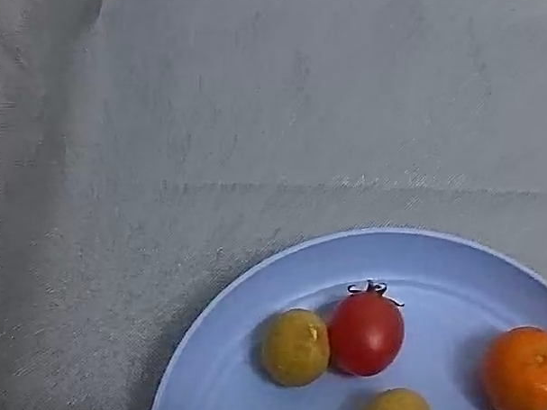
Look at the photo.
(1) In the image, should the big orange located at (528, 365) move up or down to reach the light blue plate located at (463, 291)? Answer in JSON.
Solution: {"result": "up"}
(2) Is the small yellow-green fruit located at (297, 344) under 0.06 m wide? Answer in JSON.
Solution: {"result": true}
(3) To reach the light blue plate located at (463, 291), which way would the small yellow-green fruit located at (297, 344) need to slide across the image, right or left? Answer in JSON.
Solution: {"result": "right"}
